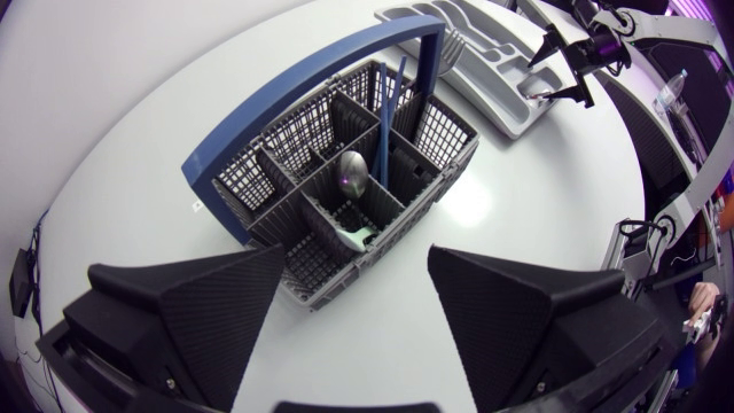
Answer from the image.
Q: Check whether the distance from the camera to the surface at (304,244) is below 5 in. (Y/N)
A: N
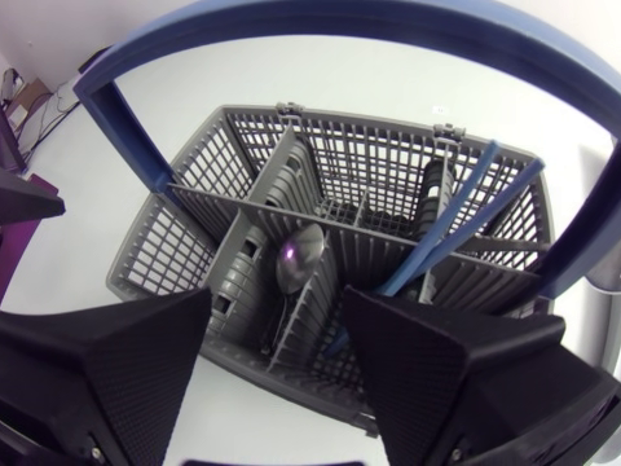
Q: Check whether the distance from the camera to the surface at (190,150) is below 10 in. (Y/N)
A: Y
